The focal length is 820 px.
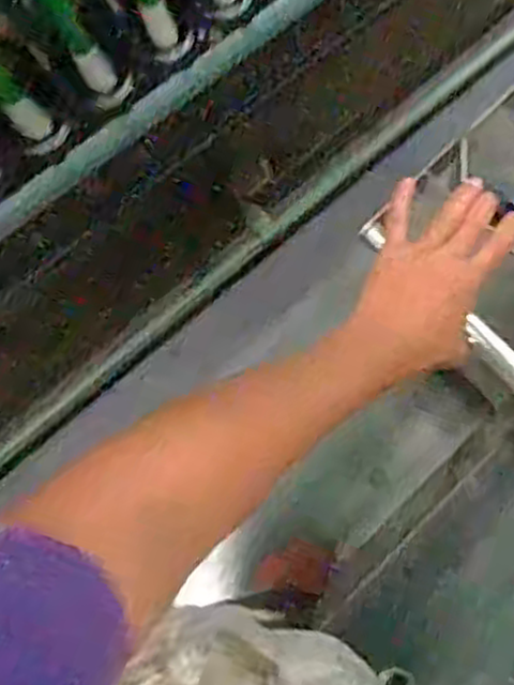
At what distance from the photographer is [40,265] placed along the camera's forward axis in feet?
2.680

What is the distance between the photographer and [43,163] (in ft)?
2.484

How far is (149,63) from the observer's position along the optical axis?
2.390ft

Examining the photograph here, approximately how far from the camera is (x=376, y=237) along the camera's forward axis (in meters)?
0.612

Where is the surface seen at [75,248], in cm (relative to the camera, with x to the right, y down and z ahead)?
(-17.3, -9.6, 82.5)

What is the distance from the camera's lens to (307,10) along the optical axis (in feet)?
2.533

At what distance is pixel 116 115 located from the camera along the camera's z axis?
75.3cm

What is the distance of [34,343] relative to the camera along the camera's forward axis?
858 mm

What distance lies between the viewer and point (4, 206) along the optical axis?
2.521 ft

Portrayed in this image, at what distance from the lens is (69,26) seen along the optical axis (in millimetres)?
681
